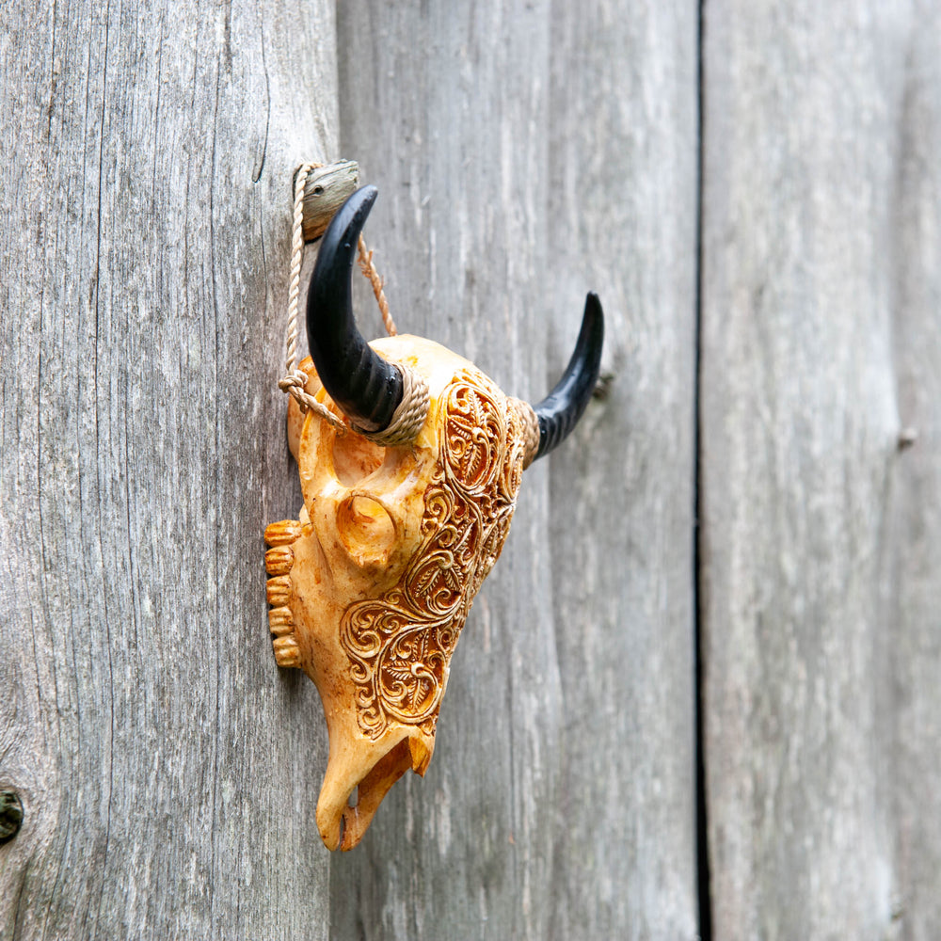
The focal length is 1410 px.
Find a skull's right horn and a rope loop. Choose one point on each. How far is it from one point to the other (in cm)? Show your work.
Skull's right horn: at (339, 326), depth ≈ 40.1 cm
Rope loop: at (291, 338), depth ≈ 44.3 cm
Offset across the image ≈ 1.9 cm
Depth offset = 44.3 - 40.1 = 4.2 cm
Straight-line distance = √(offset across the image² + depth offset²) = √(1.9² + 4.2²) = 4.6 cm
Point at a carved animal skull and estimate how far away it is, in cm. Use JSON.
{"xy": [392, 526], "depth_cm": 43.2}
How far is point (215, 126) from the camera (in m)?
0.456
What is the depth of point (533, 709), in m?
0.581
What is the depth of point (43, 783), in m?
0.412
